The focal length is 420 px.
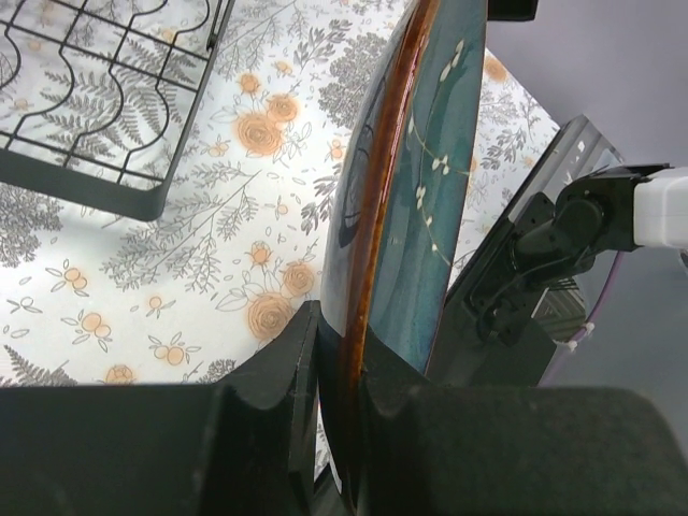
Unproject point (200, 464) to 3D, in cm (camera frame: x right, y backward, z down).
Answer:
(-1.1, -3.4, 1.7)

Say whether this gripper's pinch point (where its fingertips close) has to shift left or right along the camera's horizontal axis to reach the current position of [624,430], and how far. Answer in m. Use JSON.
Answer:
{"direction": "right", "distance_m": 0.023}

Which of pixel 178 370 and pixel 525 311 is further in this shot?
pixel 525 311

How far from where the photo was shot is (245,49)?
0.414m

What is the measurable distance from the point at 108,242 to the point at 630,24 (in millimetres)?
629

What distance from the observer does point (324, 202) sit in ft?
1.290

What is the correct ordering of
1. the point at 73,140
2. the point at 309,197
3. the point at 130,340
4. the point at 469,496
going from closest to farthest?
1. the point at 469,496
2. the point at 130,340
3. the point at 73,140
4. the point at 309,197

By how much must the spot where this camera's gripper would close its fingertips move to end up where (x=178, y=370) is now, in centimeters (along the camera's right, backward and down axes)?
(-11.1, -15.2, 6.0)

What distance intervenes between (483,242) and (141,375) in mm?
362

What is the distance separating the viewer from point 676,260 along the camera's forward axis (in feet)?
1.952

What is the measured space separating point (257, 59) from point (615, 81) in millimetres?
477

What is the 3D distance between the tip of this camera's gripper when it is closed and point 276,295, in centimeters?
20.5

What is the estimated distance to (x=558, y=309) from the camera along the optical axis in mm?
472

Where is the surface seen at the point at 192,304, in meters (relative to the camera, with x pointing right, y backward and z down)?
(-0.108, -0.320, 0.032)

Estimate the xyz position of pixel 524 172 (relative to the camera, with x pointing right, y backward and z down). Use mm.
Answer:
(235, -523, -111)

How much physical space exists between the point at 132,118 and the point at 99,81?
41 mm

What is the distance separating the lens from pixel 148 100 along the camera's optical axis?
357 mm

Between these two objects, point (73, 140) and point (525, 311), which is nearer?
point (73, 140)

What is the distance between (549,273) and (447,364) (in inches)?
5.64

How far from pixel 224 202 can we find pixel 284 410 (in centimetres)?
31.6

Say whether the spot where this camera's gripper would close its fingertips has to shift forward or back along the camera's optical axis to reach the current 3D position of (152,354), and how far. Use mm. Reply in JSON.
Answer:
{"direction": "forward", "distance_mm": 149}

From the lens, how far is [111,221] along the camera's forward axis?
315 mm

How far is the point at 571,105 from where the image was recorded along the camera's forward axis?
0.607 metres

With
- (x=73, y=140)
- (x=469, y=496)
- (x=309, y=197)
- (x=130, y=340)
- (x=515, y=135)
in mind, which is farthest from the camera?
(x=515, y=135)

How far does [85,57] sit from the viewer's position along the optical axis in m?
0.346

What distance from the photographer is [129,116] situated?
1.136 ft

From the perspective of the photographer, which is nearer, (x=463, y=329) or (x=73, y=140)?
(x=73, y=140)
